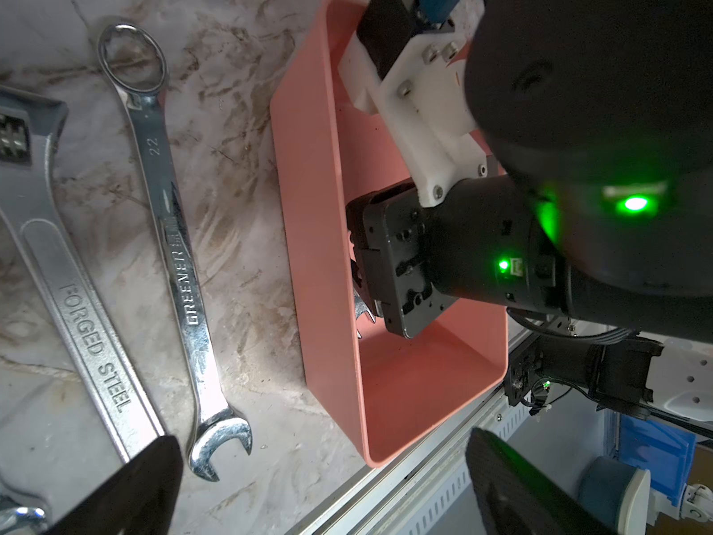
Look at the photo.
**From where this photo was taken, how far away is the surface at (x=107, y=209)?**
It's roughly 15.2 centimeters from the lens.

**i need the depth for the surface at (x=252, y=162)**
The camera is 20.1 centimeters from the surface at (x=252, y=162).

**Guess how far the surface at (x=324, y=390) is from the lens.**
That's 20.3 centimeters.

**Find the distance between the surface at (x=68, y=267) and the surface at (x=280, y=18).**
Looks like 19.8 centimeters.

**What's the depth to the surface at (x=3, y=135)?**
11.8 centimeters or so.

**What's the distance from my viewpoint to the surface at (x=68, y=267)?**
Estimated at 13.9 centimeters.

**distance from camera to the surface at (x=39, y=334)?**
13.6 centimeters, roughly.

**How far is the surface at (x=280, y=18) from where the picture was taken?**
Roughly 20.7 centimeters from the viewpoint.

